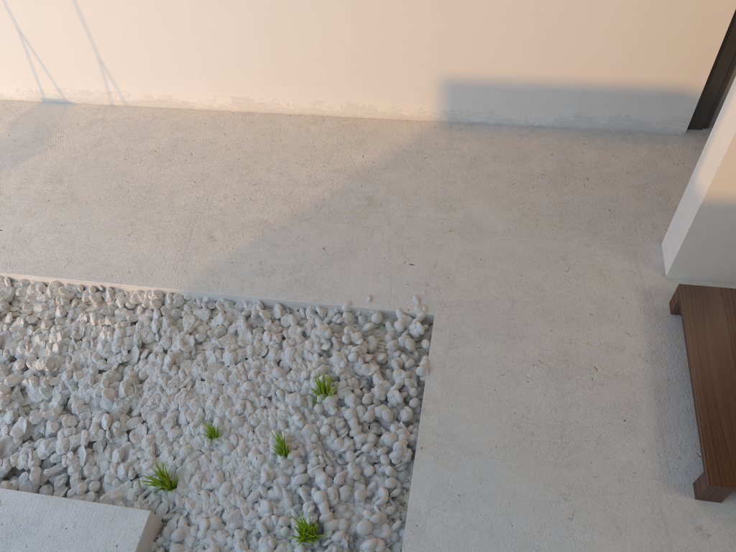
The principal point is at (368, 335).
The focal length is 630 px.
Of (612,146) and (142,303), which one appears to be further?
(612,146)

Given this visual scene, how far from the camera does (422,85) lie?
106 inches

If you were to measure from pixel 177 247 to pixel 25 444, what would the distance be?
2.91 feet

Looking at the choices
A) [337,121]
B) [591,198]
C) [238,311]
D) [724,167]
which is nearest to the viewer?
[724,167]

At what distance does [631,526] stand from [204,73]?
8.12ft

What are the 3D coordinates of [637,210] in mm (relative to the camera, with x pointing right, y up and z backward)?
(1027, 477, -2420)

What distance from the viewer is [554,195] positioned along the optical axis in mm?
2498

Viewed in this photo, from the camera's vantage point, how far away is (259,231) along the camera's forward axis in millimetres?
2482

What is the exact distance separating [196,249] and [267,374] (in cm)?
66

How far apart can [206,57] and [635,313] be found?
6.75 ft

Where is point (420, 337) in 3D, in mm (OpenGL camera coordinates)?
(181, -5, -2202)

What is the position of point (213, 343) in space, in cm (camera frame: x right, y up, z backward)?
(-54, -3, -220)

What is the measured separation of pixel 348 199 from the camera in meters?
2.56

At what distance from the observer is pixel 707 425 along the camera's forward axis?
5.82ft

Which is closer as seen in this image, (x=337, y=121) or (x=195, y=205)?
(x=195, y=205)

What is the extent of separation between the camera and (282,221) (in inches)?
98.7

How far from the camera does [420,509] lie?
70.4 inches

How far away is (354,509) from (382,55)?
183cm

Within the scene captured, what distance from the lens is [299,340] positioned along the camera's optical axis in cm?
219

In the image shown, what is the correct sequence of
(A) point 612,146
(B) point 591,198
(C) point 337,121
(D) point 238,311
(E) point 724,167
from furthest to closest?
(C) point 337,121, (A) point 612,146, (B) point 591,198, (D) point 238,311, (E) point 724,167

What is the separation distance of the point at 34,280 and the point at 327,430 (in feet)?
4.48

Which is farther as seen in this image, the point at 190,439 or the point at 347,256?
the point at 347,256

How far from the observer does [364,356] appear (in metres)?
2.12
